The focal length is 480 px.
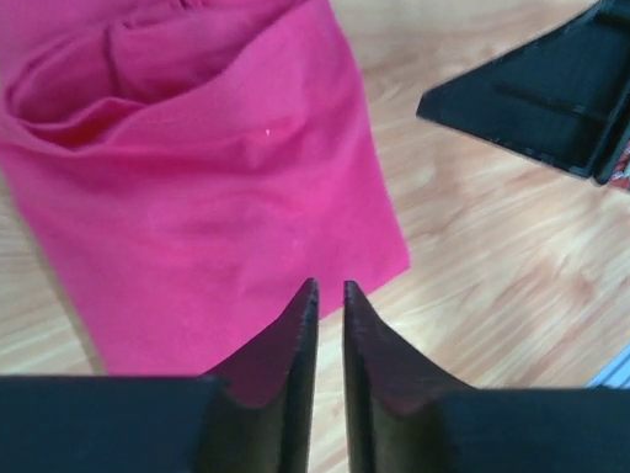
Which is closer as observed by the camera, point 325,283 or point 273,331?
point 273,331

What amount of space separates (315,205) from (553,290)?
299 millimetres

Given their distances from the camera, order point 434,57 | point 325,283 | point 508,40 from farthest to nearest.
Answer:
1. point 508,40
2. point 434,57
3. point 325,283

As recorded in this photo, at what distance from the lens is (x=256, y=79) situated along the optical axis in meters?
0.263

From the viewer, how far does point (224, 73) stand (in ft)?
0.829

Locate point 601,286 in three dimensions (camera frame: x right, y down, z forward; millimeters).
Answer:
(314, 55, 512)

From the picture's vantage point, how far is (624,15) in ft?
0.560

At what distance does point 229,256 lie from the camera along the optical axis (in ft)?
0.855

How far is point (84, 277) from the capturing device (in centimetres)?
22.8

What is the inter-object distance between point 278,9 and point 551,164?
173 millimetres

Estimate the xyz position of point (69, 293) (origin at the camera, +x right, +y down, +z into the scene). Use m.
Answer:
(-0.114, 0.026, 0.225)

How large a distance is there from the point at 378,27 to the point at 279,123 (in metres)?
0.105

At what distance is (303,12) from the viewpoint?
27.5cm

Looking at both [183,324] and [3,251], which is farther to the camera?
[183,324]

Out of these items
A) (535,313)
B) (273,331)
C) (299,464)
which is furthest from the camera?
(535,313)

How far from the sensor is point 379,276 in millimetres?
323

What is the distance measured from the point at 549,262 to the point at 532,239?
0.039m

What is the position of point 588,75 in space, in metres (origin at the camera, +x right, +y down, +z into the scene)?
(0.109, -0.064, 0.184)

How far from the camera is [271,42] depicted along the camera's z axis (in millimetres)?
265

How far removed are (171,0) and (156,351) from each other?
0.579 feet

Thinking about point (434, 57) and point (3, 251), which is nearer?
point (3, 251)

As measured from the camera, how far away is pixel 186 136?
0.242m

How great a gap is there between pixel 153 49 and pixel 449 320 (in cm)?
29.0
